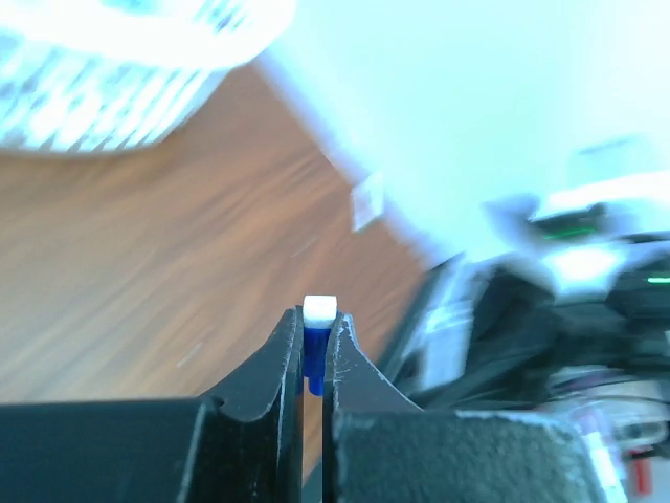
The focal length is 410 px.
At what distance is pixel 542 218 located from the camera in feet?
0.791

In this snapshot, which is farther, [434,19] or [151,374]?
[434,19]

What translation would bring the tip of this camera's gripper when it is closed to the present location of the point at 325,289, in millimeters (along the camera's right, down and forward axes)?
(-13, 19, 364)

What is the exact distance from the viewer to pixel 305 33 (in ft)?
2.291

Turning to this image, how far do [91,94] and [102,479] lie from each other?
0.375 m

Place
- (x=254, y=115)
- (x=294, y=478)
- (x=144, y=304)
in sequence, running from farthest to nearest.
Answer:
1. (x=254, y=115)
2. (x=144, y=304)
3. (x=294, y=478)

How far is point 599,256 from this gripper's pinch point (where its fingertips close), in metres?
0.188

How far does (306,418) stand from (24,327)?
25.5 cm

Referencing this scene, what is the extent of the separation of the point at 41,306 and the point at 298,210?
313 millimetres

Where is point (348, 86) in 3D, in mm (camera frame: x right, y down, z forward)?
(11, -292, 707)

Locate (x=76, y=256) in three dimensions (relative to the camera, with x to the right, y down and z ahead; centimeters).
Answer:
(-22.3, 0.1, 34.0)

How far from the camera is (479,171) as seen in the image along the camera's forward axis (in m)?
0.667

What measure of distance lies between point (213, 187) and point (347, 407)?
44.0cm

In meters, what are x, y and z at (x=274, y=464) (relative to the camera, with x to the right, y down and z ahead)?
(-0.012, 0.038, 0.073)

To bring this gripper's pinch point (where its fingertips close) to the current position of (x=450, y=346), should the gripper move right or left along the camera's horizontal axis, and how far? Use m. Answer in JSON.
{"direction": "right", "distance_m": 0.077}

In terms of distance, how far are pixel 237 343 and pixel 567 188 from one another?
31.4 cm

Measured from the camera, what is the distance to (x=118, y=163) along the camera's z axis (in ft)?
1.327

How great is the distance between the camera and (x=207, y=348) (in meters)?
0.379

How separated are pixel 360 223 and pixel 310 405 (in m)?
0.295

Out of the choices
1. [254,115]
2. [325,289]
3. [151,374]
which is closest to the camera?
[151,374]

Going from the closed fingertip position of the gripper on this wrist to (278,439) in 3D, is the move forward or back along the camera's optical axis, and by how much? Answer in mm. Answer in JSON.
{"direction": "back", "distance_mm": 71}

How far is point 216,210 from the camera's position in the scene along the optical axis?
0.459m

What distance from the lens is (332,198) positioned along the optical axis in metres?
0.609

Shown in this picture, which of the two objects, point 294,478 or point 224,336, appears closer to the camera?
point 294,478

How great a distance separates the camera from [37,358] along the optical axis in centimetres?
29.2

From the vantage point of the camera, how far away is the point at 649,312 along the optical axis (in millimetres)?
256

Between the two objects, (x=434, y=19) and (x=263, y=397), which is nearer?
(x=263, y=397)
